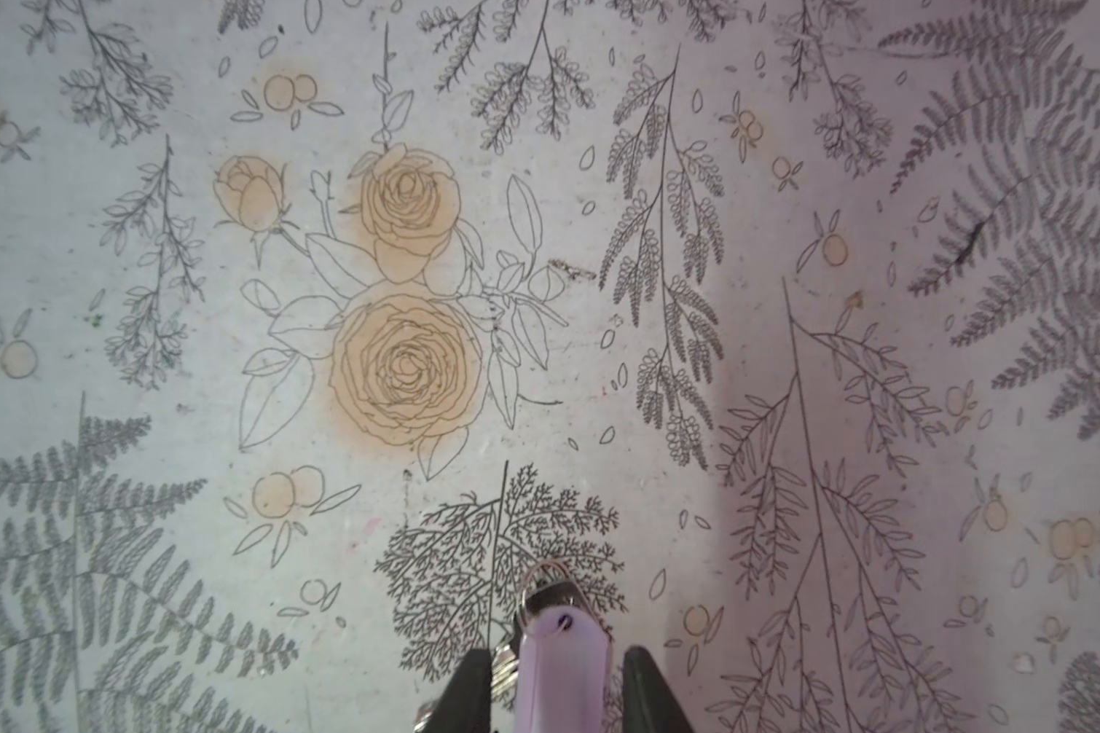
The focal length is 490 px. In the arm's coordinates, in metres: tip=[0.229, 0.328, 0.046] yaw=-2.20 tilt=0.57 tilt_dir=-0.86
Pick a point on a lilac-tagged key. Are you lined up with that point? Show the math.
Lilac-tagged key: pixel (557, 709)
Going straight down, the gripper lands at: (534, 631)
Error right in the image: about 0.005 m
Error up in the image: about -0.017 m
Image right, in the arm's axes = (cos(yaw), sin(yaw)) = (cos(-2.20), sin(-2.20)) = (-0.589, -0.808)
Image up, in the arm's axes = (-sin(yaw), cos(yaw)) = (0.808, -0.589)
Move = error right * image right + error up * image up = 0.005 * (-0.589, -0.808) + (-0.017) * (0.808, -0.589) = (-0.017, 0.006) m
Goal = tip + move = (0.229, 0.328) + (-0.017, 0.006) = (0.212, 0.334) m
Distance to move = sqrt((-0.017)^2 + 0.006^2) = 0.018 m
Lined up (within 0.02 m)? 0.018 < 0.02, so yes
